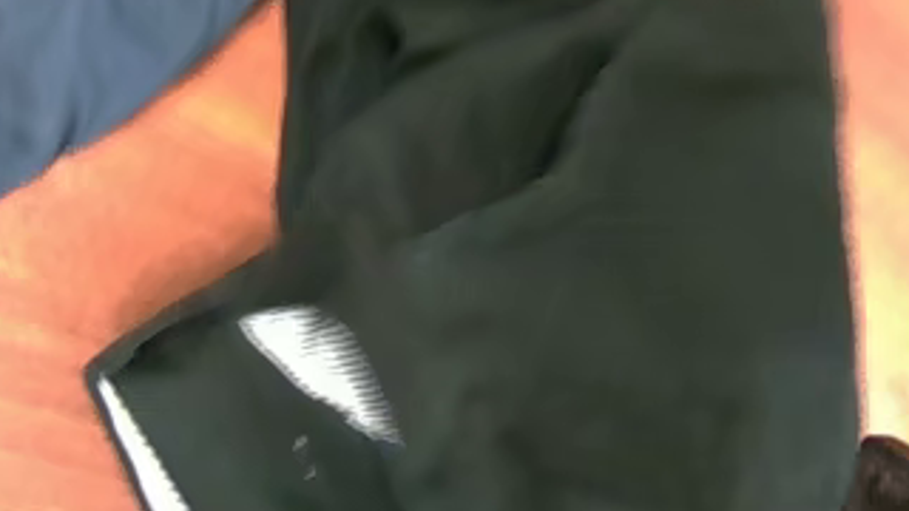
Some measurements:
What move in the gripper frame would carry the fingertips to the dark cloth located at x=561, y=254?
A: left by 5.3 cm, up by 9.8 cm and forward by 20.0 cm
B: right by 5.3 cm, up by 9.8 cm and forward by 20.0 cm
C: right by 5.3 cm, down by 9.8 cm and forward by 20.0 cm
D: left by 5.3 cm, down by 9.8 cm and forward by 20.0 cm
C: right by 5.3 cm, down by 9.8 cm and forward by 20.0 cm
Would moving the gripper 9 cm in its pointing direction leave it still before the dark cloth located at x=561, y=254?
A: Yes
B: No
A: Yes
